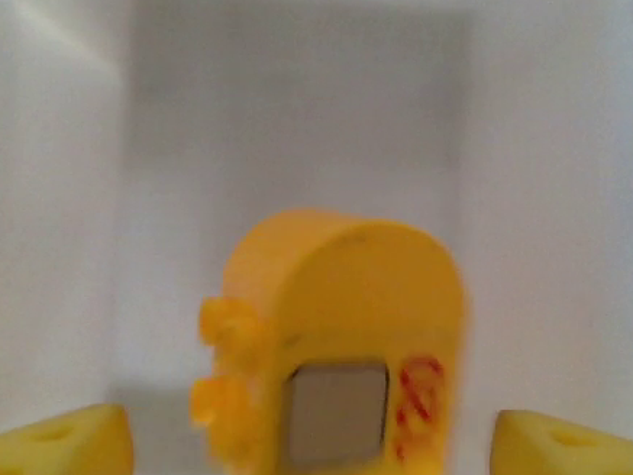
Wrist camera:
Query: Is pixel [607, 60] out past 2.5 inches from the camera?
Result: yes
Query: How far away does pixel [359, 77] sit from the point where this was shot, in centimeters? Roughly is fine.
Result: 16 centimeters
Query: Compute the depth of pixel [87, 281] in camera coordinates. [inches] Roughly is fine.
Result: 6 inches
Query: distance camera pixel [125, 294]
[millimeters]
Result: 165 millimeters
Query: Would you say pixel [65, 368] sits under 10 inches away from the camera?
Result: yes
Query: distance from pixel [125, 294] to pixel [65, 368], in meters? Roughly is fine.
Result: 0.03 meters
